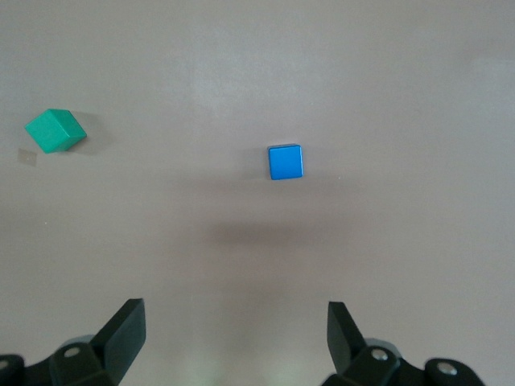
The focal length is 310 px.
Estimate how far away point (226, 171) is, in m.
0.529
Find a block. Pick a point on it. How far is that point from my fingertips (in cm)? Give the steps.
Where the fingertips would meet: at (239, 307), depth ~ 16.4 cm
Block: at (54, 130), depth ~ 45.8 cm
Ahead = object depth - fingertip depth = 45.8 - 16.4 = 29.4 cm
Right of the fingertips ~ -29.4 cm
Down from the fingertips ~ -15.4 cm
Straight-line distance = sqrt(ahead**2 + right**2 + down**2) = sqrt(29.4**2 + (-29.4)**2 + (-15.4)**2) = 44.3 cm
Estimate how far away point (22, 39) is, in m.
0.475
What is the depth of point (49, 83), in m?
0.490
